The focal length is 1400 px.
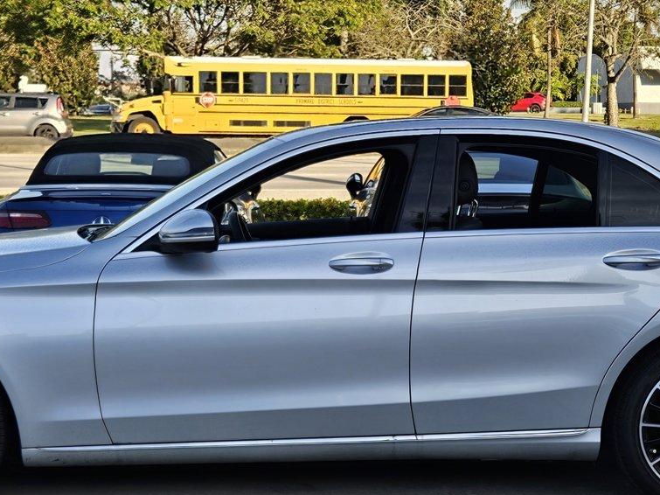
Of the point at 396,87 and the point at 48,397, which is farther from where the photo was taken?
the point at 396,87

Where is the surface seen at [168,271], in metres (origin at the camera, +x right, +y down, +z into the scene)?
(-0.64, 0.10, 5.54)

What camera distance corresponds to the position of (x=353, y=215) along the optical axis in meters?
6.07

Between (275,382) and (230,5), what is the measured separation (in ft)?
156

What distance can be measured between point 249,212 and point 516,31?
51276 mm

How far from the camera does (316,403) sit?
553 cm

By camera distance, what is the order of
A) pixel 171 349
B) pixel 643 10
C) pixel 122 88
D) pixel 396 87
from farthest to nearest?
pixel 122 88 > pixel 643 10 > pixel 396 87 > pixel 171 349

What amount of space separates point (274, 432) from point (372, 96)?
4057cm

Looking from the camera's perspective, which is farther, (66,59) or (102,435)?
(66,59)

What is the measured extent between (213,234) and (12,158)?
30.3 meters

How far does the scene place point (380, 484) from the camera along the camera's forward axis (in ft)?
20.1

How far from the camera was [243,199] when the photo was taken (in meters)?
7.40

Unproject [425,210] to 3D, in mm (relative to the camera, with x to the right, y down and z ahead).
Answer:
(388, -150, 5719)

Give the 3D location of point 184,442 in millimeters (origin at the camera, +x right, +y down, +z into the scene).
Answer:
(-578, 774, 5548)

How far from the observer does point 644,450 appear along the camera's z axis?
5587mm

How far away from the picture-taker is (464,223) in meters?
5.74

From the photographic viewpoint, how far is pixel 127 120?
141ft

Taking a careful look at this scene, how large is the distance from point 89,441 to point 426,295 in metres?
1.45

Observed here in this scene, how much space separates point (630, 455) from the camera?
18.3 ft

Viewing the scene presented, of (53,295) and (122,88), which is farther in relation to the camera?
(122,88)

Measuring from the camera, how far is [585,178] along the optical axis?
5.83m

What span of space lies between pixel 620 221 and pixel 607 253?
0.19 meters

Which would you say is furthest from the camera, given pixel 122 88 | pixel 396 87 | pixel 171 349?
pixel 122 88
